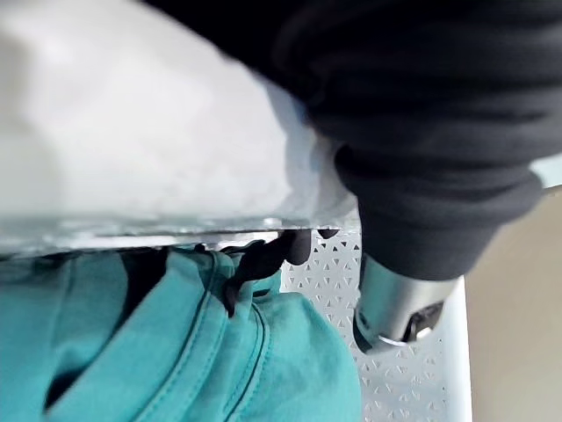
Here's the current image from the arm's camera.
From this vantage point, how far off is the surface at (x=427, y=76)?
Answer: Looks like 5.8 cm.
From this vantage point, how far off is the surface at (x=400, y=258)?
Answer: Looks like 9.2 cm.
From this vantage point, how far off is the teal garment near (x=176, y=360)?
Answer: Looks like 8.2 cm.
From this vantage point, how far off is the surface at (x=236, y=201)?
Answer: Looks like 8.4 cm.
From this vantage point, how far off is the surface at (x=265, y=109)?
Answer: Looks like 6.7 cm.
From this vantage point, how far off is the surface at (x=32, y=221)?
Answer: Looks like 6.1 cm.
